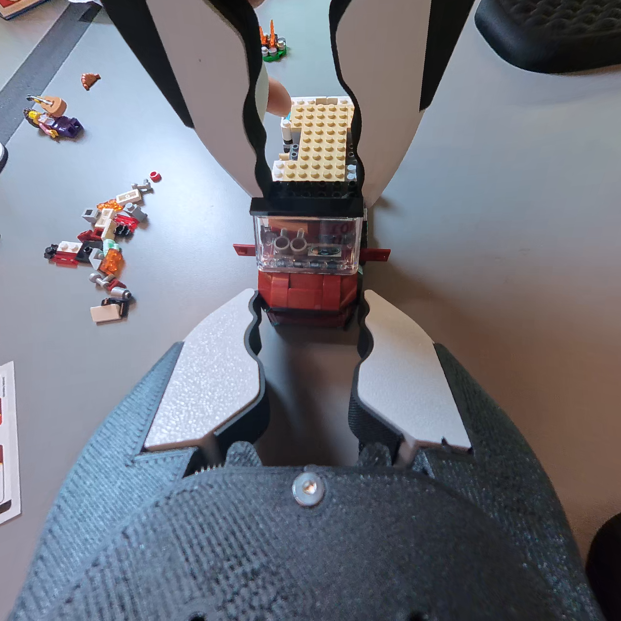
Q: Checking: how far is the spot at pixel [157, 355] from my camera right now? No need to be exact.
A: approximately 15 cm
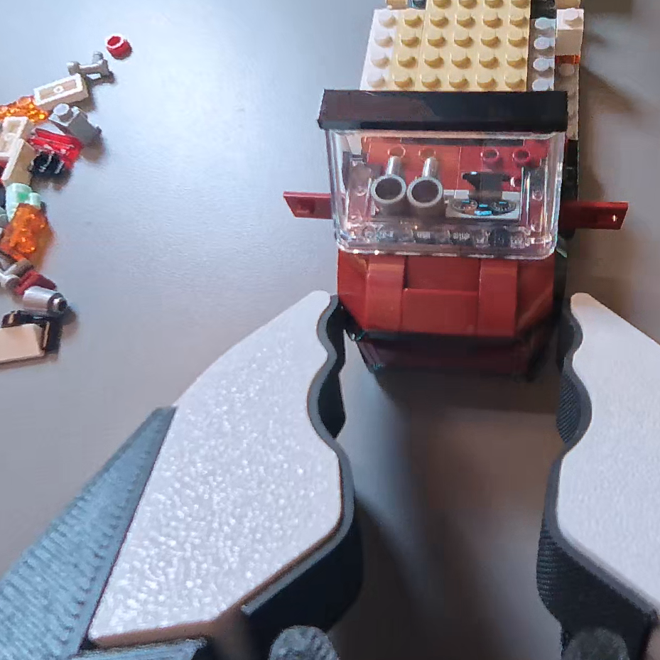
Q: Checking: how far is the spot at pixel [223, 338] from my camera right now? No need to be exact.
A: approximately 17 cm
